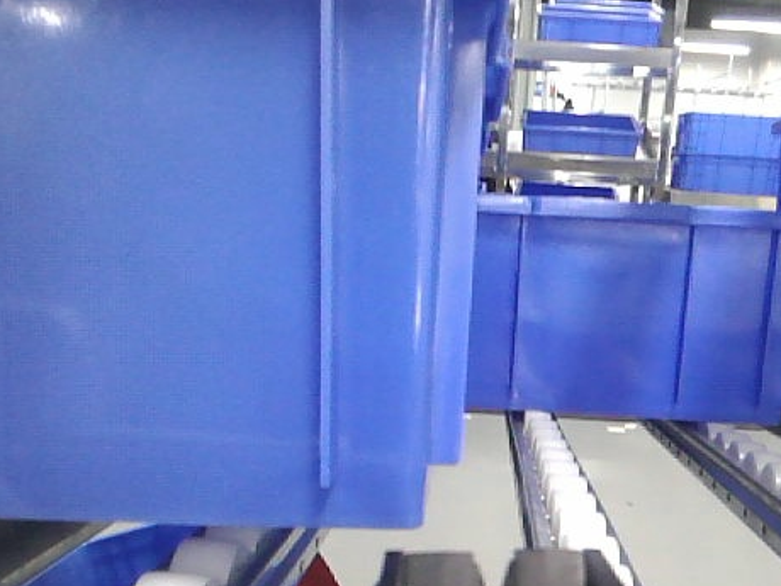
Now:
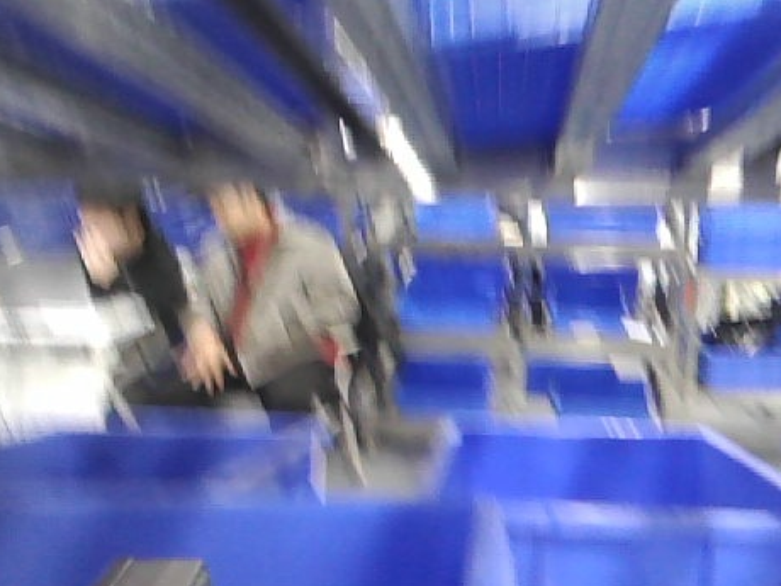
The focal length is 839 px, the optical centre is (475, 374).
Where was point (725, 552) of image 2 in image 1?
[705, 244]
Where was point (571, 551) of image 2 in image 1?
[548, 247]
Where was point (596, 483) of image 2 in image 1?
hidden
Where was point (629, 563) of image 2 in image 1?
[607, 259]
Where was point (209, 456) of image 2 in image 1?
hidden
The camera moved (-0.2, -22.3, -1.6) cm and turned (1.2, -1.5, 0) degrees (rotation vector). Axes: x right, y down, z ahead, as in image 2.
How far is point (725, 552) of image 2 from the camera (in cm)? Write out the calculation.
Same point in image 1: (705, 244)
Lens distortion: small
Corrected for the turn = (705, 244) rotated by (-1.2, 1.5, 0) degrees = (728, 261)
Parallax in y = 261 − 552 = -291 px
Pixels from centre = 261 − 374 = -113 px
Depth = (focal length × move down − pixels from centre × move ahead) ÷ parallax = (839 × (-22.3) − (-113) × (-1.6)) ÷ (-291) = (-18709.7 − 180.8) ÷ (-291) = -18890.5 ÷ (-291) = 64.9 cm
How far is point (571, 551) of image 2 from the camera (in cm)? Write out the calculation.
Same point in image 1: (548, 247)
Lens distortion: small
Corrected for the turn = (548, 247) rotated by (-1.2, 1.5, 0) degrees = (570, 265)
Parallax in y = 265 − 551 = -286 px
Pixels from centre = 265 − 374 = -109 px
Depth = (focal length × move down − pixels from centre × move ahead) ÷ parallax = (839 × (-22.3) − (-109) × (-1.6)) ÷ (-286) = (-18709.7 − 174.4) ÷ (-286) = -18884.1 ÷ (-286) = 66.0 cm
